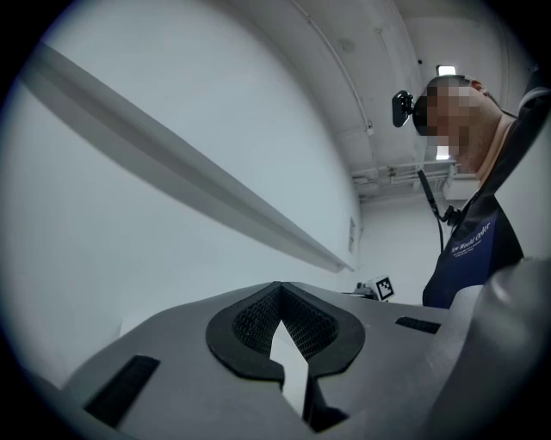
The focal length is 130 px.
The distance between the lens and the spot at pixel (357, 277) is 7 feet.
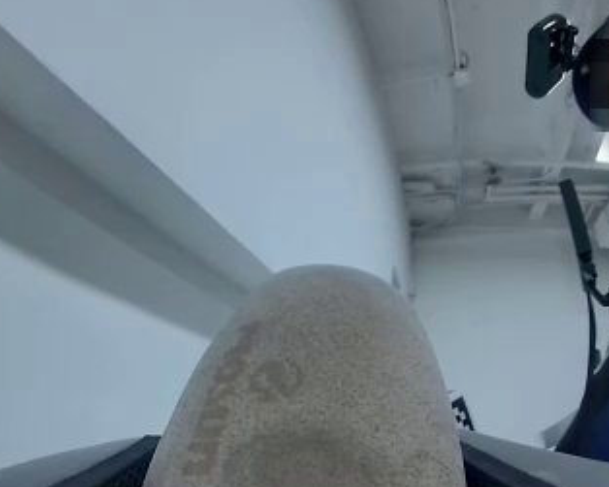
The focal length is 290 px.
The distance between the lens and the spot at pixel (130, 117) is 1 foot.
